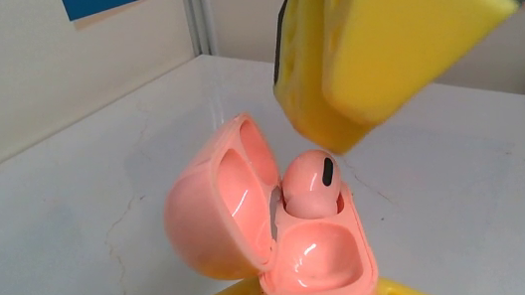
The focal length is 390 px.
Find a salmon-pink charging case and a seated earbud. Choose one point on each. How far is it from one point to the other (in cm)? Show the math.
Salmon-pink charging case: pixel (313, 266), depth ≈ 8.0 cm
Seated earbud: pixel (311, 182), depth ≈ 9.5 cm
Offset across the image ≈ 1.6 cm
Depth offset = 9.5 - 8.0 = 1.5 cm
Distance = sqrt(offset across the image^2 + depth offset^2) = sqrt(1.6^2 + 1.5^2) = 2.2 cm
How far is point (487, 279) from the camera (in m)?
0.32
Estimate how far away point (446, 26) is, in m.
0.08
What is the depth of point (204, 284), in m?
0.33
